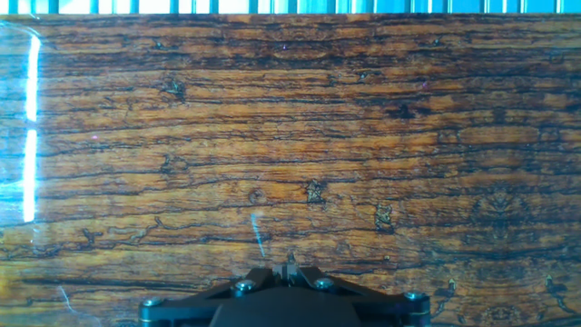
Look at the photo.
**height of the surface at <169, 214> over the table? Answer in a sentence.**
The surface at <169, 214> is 0.0 cm above the table.

